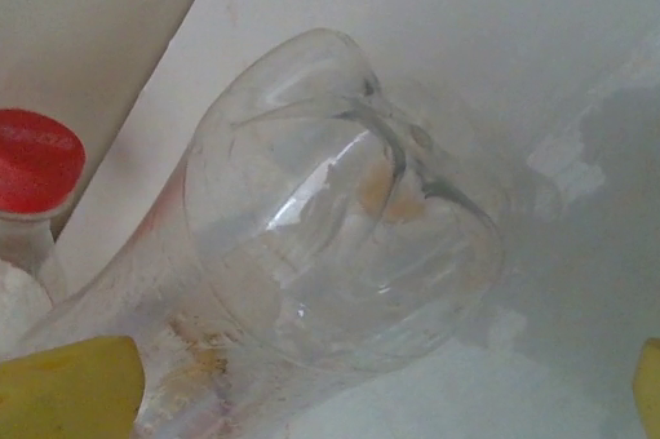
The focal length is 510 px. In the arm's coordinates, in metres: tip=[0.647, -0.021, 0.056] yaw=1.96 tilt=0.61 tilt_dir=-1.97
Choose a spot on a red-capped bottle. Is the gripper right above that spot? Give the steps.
Red-capped bottle: pixel (27, 156)
Spot straight below the gripper: (448, 316)
Gap right in the image: about -0.110 m
Gap up in the image: about 0.038 m
Image right, in the arm's axes = (cos(yaw), sin(yaw)) = (cos(1.96), sin(1.96)) = (-0.379, 0.925)
Image up, in the arm's axes = (-sin(yaw), cos(yaw)) = (-0.925, -0.379)
Move = gap right * image right + gap up * image up = -0.110 * (-0.379, 0.925) + 0.038 * (-0.925, -0.379) = (0.007, -0.116) m
Goal = tip + move = (0.647, -0.021) + (0.007, -0.116) = (0.654, -0.137) m
Distance to move = sqrt(0.007^2 + (-0.116)^2) = 0.116 m
Lined up (within 0.02 m)? 0.116 >= 0.02, so no
